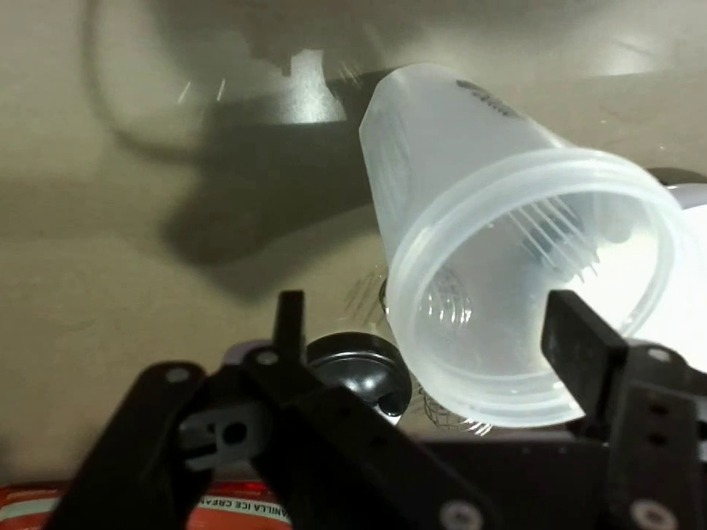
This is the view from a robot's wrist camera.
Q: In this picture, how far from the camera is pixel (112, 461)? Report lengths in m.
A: 0.086
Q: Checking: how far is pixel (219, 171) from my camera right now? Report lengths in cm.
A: 32.1
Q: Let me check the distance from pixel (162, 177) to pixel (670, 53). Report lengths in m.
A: 0.300
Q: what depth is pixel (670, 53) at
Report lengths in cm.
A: 31.4
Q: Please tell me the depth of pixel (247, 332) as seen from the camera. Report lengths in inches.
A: 15.3
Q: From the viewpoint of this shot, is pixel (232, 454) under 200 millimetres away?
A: yes
